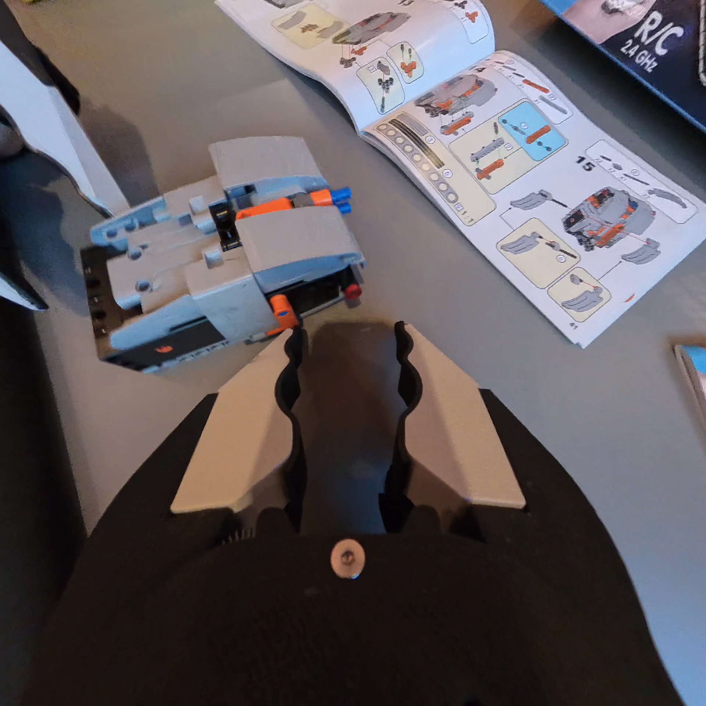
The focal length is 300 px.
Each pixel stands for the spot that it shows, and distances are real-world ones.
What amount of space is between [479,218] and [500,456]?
0.150 m

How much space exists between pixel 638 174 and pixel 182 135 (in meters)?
0.291

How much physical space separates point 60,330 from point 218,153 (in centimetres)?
13.0

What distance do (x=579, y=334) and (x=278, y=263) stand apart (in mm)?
153

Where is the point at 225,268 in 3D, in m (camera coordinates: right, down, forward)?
(-0.048, -0.032, 0.111)

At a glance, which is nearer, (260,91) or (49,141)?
(49,141)

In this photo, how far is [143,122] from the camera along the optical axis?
0.201 m

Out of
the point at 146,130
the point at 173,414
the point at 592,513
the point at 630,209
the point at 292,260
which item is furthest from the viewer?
the point at 146,130

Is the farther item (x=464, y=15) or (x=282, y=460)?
(x=464, y=15)

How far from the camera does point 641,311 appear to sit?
158mm

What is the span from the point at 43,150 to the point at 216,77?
148mm

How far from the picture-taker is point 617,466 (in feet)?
0.448

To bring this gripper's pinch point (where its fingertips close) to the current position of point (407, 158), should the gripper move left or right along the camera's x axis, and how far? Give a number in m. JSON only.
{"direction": "right", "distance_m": 0.034}

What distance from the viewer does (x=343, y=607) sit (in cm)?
4.5

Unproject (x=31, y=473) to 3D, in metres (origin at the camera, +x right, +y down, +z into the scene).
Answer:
(-0.137, 0.051, 0.126)

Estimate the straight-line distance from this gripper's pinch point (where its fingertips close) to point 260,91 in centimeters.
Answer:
19.0

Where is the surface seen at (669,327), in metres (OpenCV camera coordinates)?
(0.166, -0.013, 0.155)

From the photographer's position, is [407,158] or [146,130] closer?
[407,158]

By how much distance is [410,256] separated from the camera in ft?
0.557

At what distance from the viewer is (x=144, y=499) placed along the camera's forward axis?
0.063 metres

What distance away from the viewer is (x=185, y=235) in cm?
12.4

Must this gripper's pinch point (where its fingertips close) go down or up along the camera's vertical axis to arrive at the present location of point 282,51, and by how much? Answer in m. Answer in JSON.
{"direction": "up", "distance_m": 0.204}

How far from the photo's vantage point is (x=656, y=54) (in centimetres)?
16.7

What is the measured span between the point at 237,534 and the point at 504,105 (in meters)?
0.266

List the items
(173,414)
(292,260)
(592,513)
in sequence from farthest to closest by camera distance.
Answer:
1. (173,414)
2. (292,260)
3. (592,513)

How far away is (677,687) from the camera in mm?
113

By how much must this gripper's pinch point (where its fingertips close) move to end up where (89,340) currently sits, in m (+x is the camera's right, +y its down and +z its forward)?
(-0.139, 0.007, 0.005)
